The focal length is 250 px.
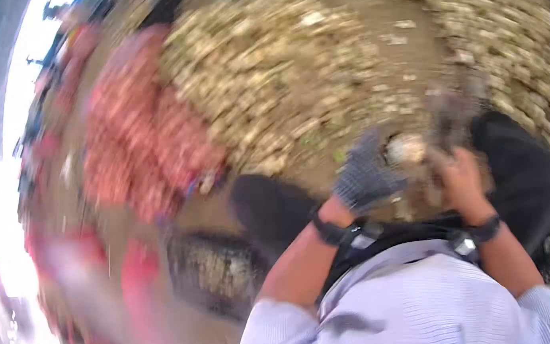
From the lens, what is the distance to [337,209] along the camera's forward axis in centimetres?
32.4

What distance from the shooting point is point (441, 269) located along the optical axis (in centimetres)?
25.7

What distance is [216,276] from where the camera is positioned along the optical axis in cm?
92.2

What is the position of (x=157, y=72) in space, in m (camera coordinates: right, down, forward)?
(-0.440, -0.356, 0.772)

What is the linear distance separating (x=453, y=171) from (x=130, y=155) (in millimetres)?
1087

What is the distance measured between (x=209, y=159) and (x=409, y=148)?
0.710 m

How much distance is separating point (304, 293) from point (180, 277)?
846 millimetres

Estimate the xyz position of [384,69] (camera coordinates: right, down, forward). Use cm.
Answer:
(36.9, -35.4, 72.7)

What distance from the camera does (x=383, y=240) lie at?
1.419ft

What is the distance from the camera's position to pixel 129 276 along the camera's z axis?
122.0 centimetres

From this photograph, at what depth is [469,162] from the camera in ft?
0.894

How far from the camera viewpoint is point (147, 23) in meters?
0.984

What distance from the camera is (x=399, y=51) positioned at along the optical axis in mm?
694

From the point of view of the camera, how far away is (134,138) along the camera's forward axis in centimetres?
87.9

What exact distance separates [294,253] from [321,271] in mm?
61

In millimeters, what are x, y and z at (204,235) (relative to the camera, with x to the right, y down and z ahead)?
(-295, 259, 952)

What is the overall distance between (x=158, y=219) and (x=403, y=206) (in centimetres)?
103.3
